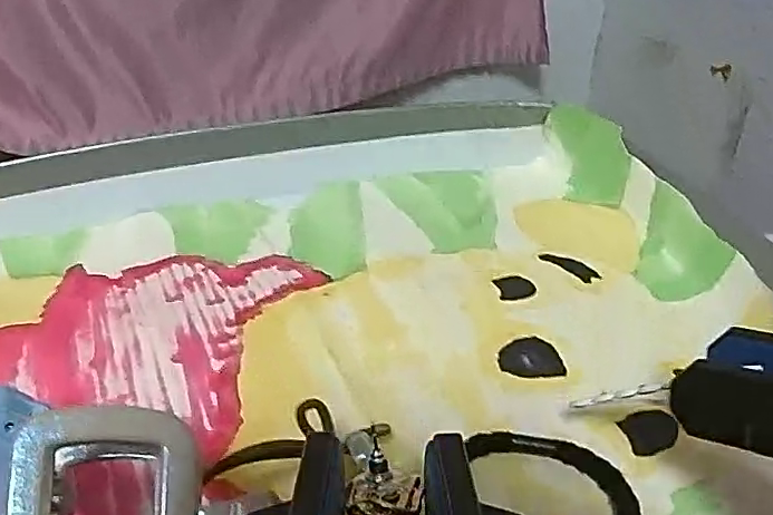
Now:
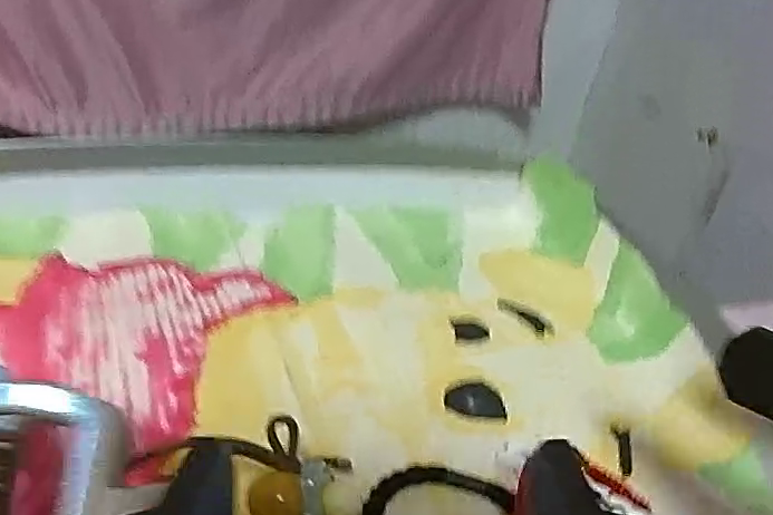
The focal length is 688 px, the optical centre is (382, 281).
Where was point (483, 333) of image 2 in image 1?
[528, 288]
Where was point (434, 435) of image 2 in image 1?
[492, 399]
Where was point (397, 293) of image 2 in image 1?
[434, 258]
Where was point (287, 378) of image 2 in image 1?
[331, 359]
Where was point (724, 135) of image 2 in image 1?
[738, 67]
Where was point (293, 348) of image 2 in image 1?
[334, 328]
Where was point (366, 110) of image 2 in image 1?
[376, 91]
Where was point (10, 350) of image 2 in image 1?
[40, 370]
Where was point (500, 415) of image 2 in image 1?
[558, 370]
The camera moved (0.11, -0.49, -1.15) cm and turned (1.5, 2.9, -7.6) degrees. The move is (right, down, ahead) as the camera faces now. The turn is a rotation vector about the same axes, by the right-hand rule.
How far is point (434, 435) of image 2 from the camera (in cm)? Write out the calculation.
In image 1: (492, 399)
Lens distortion: small
With the camera's turn undone = (492, 399) rotated by (-1.5, -2.9, 7.6) degrees = (439, 428)
Disparity in y = 428 − 435 = -7 px, too small to triangulate
Estimated depth ≈ 21.5 cm
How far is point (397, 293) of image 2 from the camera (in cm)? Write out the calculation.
In image 1: (434, 258)
Lens distortion: small
With the camera's turn undone = (434, 258) rotated by (-1.5, -2.9, 7.6) degrees = (401, 281)
Disparity in y = 281 − 293 = -12 px
Pixels from centre = 281 − 281 = 0 px
Depth = (focal length × move down − pixels from centre × move ahead) / disparity = (688 × (-0.49) − 0 × (-1.15)) / (-12) = (-337.12 − 0) / (-12) = -337.12 / (-12) = 28.1 cm
